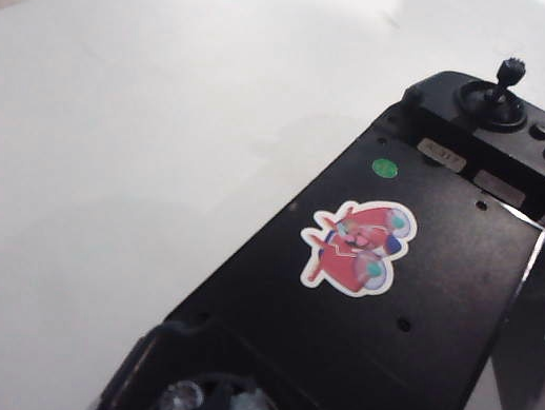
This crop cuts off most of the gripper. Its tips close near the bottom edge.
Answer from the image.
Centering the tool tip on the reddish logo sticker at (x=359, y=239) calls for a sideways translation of 0.035 meters right.
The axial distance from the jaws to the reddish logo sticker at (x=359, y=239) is 0.075 meters.
